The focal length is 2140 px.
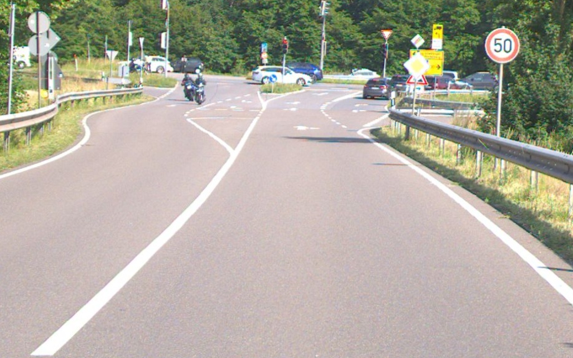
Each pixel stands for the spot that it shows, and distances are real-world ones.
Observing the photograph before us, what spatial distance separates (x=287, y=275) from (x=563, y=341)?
4343mm

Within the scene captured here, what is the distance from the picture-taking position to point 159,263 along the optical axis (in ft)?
57.1

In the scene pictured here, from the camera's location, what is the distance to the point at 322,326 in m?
13.1

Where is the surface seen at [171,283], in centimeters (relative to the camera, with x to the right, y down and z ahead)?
(-84, 76, 1573)

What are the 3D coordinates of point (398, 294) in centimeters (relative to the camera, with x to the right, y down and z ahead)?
(79, 80, 1507)

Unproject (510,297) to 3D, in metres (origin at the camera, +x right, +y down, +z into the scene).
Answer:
(1.57, 0.82, 14.95)

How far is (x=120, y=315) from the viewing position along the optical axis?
13631 millimetres

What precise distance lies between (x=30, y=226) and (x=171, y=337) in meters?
9.03

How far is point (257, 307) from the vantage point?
1412 centimetres

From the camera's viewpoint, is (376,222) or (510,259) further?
(376,222)

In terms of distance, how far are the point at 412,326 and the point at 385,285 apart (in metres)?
2.59

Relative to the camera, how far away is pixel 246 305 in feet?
46.9

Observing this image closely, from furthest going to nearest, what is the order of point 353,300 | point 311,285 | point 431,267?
point 431,267
point 311,285
point 353,300

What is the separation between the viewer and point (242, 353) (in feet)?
38.8

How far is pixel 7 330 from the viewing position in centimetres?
1271

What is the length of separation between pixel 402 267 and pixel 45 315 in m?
4.26

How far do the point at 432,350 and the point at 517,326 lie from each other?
48.2 inches

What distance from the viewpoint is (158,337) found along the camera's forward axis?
12.5 meters

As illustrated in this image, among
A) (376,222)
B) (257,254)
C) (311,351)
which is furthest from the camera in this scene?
(376,222)

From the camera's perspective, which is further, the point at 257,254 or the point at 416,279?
the point at 257,254

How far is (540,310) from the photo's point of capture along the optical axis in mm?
14031

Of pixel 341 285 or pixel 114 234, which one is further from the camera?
pixel 114 234

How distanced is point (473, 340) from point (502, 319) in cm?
99
